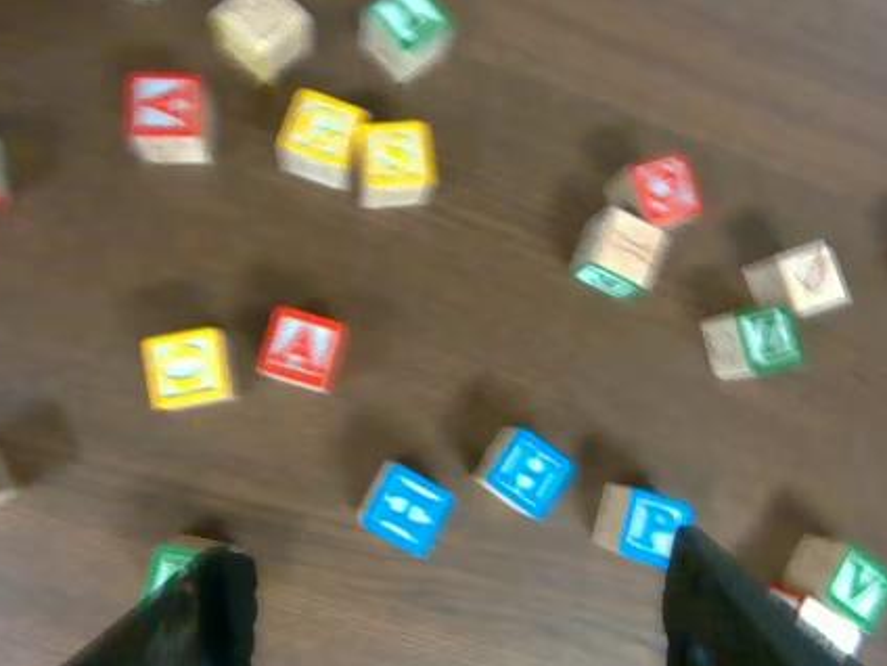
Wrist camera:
Turn the picture a quarter turn counterclockwise: would the blue-faced cube at pixel column 526, row 474 be above or below the red-edged cube at pixel column 306, row 338? Answer in JSON.
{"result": "above"}
To close the gap between the blue-faced cube at pixel column 526, row 474 and the red-edged cube at pixel column 306, row 338 by moving only the red-edged cube at pixel column 306, row 338, which way should the arm slide it in the image, right or left? Answer in JSON.
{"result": "right"}
